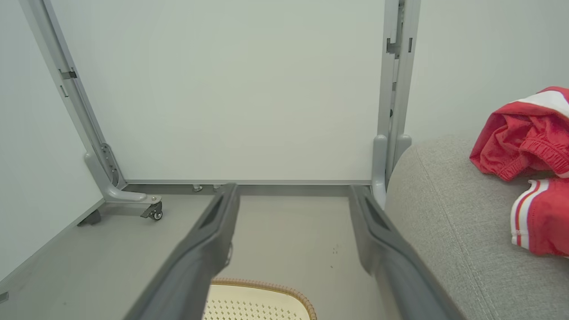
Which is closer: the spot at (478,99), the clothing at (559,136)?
clothing at (559,136)
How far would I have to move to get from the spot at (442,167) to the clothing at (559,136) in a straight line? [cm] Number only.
16.5
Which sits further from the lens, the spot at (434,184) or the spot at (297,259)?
spot at (297,259)
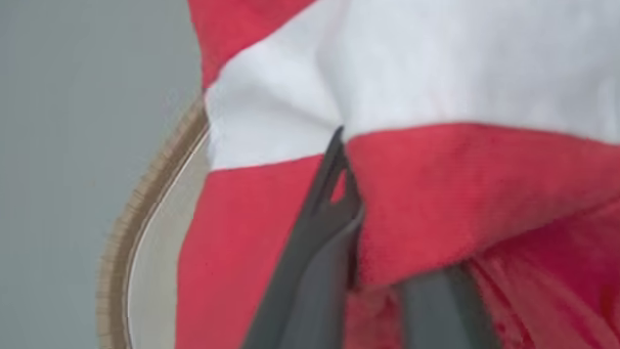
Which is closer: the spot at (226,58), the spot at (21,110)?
spot at (226,58)
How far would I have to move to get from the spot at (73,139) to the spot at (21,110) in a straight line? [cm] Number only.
7.8
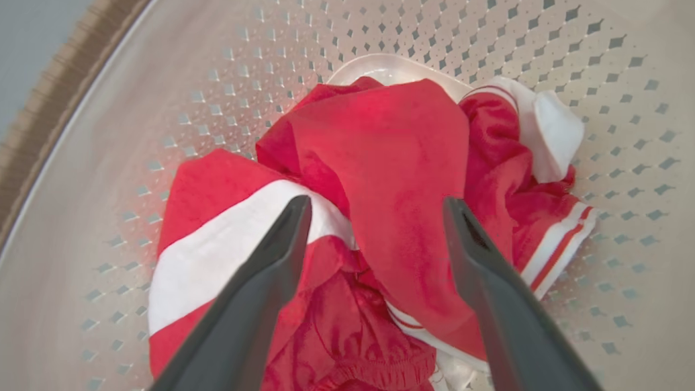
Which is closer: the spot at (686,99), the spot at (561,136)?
spot at (686,99)
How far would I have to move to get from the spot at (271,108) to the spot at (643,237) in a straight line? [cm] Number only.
20.6
